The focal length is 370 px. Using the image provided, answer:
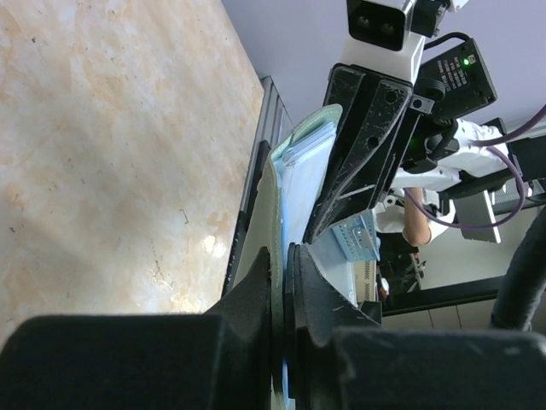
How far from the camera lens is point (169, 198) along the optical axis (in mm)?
340

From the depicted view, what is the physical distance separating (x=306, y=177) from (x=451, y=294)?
4.44 meters

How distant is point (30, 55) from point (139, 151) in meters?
0.10

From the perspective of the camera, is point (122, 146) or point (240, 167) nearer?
point (122, 146)

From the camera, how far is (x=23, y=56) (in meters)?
0.23

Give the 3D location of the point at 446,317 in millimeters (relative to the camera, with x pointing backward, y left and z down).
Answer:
(-3993, -1924, 1242)

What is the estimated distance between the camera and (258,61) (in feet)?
2.42

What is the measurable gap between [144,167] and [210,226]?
0.343ft

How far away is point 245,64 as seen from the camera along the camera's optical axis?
639 mm

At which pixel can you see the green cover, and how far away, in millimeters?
[270,205], 137 millimeters

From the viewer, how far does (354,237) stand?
0.90 metres

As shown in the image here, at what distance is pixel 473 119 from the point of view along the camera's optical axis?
0.78 m

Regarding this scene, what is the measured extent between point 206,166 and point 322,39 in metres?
0.42

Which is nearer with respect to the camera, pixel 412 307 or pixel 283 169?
pixel 283 169

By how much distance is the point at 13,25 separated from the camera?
23.2cm

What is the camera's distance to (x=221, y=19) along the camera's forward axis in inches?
22.99

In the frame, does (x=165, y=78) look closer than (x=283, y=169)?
No

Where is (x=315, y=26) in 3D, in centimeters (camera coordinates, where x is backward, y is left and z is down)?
(-67.4, -7.8, -32.9)
